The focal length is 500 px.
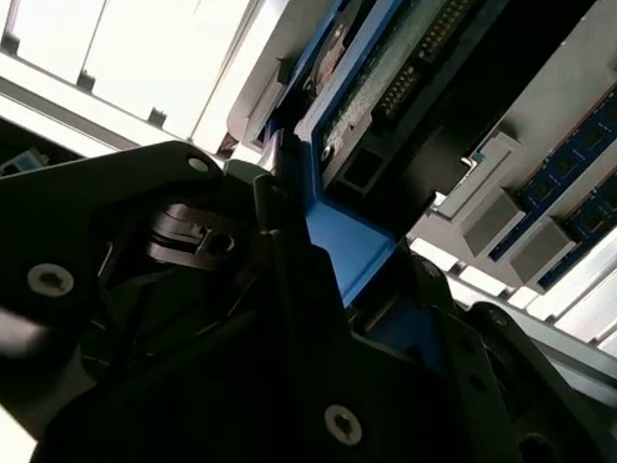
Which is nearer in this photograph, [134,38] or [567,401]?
[567,401]

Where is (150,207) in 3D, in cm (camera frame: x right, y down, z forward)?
(-3.1, -0.5, 9.6)

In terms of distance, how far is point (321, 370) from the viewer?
0.240 ft

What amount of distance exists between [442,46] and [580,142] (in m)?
0.174

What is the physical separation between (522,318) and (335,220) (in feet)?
0.843

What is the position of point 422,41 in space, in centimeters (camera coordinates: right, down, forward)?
(2.6, -4.3, 11.2)

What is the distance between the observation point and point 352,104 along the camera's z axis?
0.136m

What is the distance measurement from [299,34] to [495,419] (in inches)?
7.88

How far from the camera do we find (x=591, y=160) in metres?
0.237

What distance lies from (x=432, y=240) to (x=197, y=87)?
0.157m

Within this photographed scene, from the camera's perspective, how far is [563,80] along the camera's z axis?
0.246 meters

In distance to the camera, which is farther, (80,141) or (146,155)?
(80,141)

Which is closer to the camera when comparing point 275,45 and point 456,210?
point 275,45

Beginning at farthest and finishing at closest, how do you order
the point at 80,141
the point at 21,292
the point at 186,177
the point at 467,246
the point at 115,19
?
1. the point at 467,246
2. the point at 80,141
3. the point at 115,19
4. the point at 186,177
5. the point at 21,292

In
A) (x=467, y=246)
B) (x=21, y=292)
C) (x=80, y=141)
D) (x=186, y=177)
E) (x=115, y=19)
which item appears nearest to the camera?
(x=21, y=292)

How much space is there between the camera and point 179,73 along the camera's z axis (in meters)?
0.245

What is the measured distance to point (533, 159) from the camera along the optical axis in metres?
0.267

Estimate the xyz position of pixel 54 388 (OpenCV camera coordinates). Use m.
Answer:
(-0.034, 0.021, 0.064)

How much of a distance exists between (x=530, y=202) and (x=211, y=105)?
174mm

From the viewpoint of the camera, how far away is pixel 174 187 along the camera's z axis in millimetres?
99

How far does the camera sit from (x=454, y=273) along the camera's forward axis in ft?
1.033

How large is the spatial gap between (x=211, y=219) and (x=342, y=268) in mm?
39

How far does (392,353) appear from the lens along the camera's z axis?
3.64 inches
